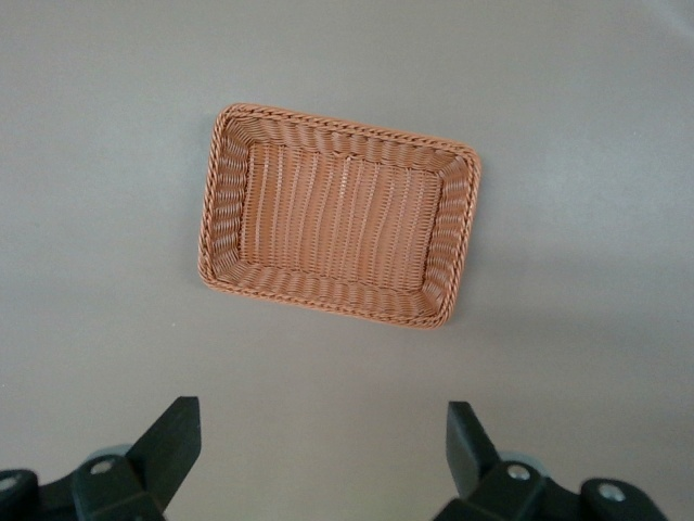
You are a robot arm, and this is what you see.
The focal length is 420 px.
The range from the camera to the brown basket seen at (336, 117) is 58.7 cm.
Weighing point (162, 479) against point (491, 116) for camera distance, the nearer is point (162, 479).
The scene depth at point (62, 441) is 66.6 cm.
Looking through the camera, point (447, 233) is about 56.6 cm away.
Point (111, 177) appears at a camera distance of 60.7 cm.
From the lens, point (178, 214) is about 61.2 cm away.
The camera sees point (529, 348) at a depth of 62.5 cm.
